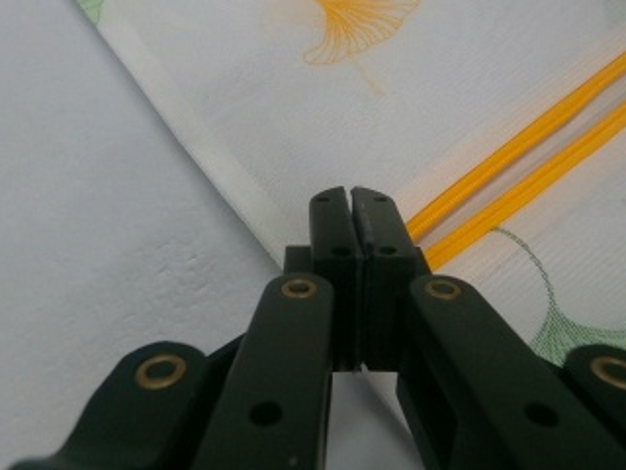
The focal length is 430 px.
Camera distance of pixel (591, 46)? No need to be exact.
Looks like 6 inches.
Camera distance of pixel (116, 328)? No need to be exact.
Looks like 5 inches.
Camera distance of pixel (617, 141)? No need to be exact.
Looks like 5 inches.
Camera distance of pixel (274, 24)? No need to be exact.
Looks like 6 inches.
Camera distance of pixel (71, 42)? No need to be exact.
Looks like 6 inches.
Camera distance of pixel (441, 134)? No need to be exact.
Looks like 5 inches.
